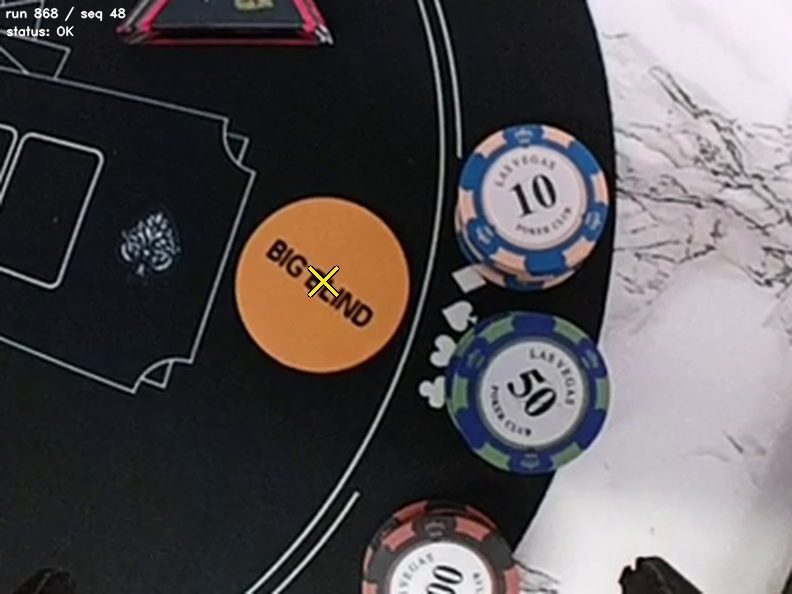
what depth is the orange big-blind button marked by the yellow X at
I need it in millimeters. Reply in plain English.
It's about 208 millimetres away.
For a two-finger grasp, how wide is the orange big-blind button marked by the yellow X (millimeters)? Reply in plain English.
About 49 millimetres, judging by the image.
